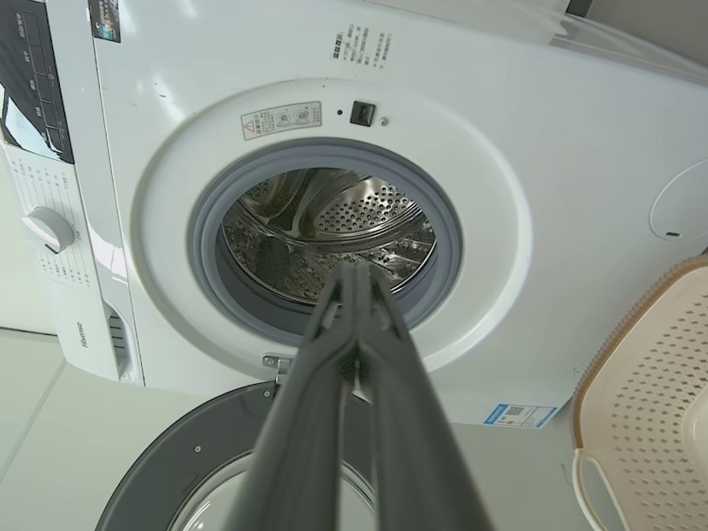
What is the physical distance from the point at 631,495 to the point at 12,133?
783 mm

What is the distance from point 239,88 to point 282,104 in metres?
0.046

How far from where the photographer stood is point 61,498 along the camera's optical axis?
1.033 m

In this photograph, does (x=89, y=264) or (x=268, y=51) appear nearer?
(x=268, y=51)

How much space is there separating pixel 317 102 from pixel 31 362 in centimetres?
150.4

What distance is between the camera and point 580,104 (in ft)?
1.311

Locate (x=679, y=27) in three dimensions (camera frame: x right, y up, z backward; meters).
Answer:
(0.505, 0.369, -0.632)

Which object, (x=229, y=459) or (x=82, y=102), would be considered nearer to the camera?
(x=82, y=102)

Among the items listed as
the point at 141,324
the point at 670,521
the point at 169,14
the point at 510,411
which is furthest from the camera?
the point at 510,411

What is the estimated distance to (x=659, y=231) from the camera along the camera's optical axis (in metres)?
0.501

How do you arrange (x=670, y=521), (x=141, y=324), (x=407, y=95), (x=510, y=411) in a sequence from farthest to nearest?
1. (x=510, y=411)
2. (x=141, y=324)
3. (x=670, y=521)
4. (x=407, y=95)

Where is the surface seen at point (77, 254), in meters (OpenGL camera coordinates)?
(-0.342, 0.014, -0.516)

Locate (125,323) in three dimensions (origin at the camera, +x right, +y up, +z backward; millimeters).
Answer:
(-321, -82, -590)

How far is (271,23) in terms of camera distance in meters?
0.348

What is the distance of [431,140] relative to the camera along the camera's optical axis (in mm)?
439

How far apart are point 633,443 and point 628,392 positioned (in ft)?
0.213

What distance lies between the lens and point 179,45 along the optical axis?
358 mm

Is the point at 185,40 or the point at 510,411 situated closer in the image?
the point at 185,40

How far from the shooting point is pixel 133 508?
531 millimetres

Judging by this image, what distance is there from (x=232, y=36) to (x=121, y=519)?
571mm

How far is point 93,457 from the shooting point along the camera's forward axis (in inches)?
43.71

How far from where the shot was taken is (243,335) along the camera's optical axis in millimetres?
640

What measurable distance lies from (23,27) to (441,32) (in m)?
0.363
